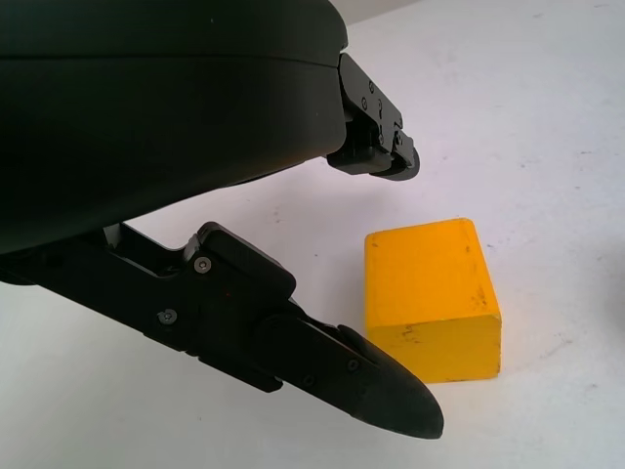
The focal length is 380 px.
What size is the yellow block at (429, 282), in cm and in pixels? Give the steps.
True size: about 6.5 cm
Edge pixels: (425, 224), (438, 381)
Size in pixels = sqrt((438 - 425)^2 + (381 - 224)^2) = 158 px
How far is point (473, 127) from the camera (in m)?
0.271
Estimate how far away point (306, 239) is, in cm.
25.3
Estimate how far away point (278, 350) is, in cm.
8.9
